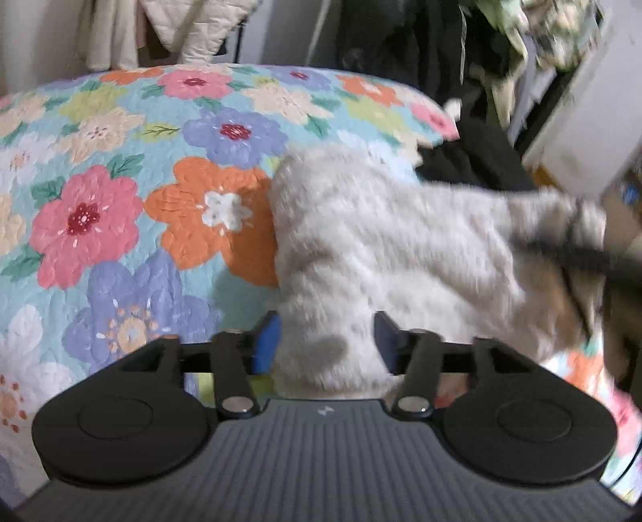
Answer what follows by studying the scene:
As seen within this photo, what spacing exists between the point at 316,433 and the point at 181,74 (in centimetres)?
65.2

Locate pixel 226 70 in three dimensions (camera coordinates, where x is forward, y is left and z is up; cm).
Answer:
(54.9, 21.9, 38.8)

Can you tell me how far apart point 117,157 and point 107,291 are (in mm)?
194

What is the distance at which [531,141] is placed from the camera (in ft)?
6.29

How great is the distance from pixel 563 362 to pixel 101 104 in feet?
2.73

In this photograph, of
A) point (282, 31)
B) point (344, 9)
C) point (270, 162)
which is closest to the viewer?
point (270, 162)

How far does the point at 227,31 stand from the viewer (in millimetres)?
619

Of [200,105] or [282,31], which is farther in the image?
[282,31]

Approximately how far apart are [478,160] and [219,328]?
463mm

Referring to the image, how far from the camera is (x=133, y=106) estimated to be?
0.38 meters

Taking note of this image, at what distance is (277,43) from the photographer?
1.04 meters

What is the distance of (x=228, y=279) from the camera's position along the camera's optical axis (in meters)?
0.27

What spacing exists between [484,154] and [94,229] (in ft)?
1.88

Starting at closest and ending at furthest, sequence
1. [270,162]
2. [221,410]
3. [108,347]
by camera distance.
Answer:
[221,410], [108,347], [270,162]

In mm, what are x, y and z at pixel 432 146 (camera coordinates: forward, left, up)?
(524, -201, 192)

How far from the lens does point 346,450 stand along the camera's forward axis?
4.7cm

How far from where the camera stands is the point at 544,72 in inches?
44.82

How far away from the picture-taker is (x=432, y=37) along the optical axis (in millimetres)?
866

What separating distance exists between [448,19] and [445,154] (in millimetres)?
834

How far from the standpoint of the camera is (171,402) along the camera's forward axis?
5.6 centimetres

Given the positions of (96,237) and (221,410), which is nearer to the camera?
(221,410)

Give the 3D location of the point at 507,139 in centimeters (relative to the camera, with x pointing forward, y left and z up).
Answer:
(50.6, -36.9, 22.0)

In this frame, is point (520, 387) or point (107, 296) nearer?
point (520, 387)
